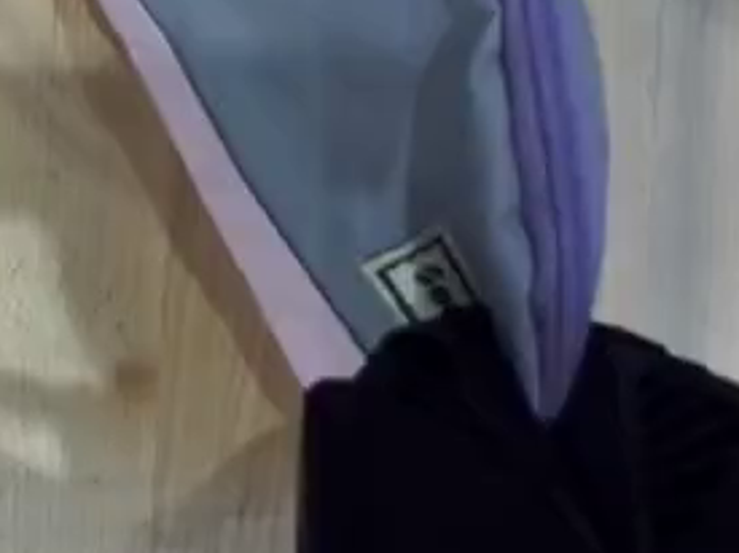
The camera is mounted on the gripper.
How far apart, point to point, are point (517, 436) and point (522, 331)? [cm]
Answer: approx. 2.6 centimetres
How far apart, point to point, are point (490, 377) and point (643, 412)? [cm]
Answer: approx. 2.5 centimetres
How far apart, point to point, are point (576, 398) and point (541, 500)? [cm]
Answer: approx. 3.6 centimetres
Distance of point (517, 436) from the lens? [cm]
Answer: approx. 15.6 centimetres
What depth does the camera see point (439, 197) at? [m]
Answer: approx. 0.181 metres
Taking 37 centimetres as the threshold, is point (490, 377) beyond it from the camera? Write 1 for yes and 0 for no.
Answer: 0
